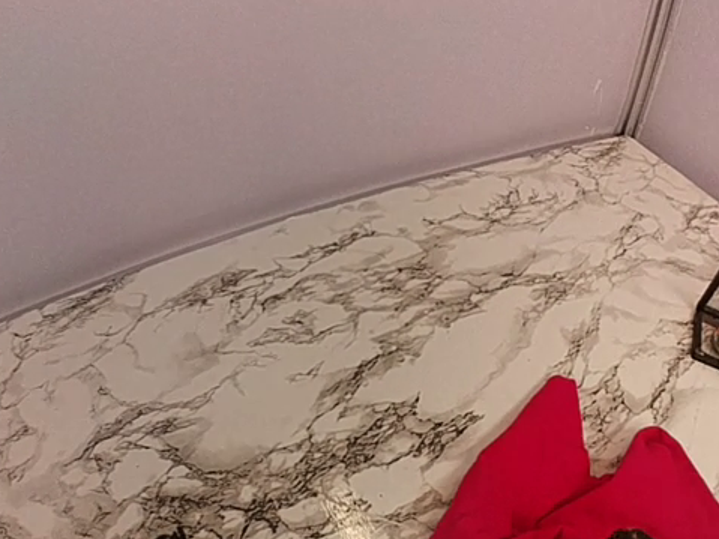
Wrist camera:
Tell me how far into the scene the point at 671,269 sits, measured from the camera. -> 534 millimetres
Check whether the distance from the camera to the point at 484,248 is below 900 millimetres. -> Yep
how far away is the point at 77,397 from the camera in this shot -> 417 millimetres
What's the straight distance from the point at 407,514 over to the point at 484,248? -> 316 millimetres
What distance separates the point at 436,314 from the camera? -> 488 millimetres
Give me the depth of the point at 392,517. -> 342 millimetres
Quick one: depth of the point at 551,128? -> 740 millimetres
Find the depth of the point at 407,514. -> 343 millimetres
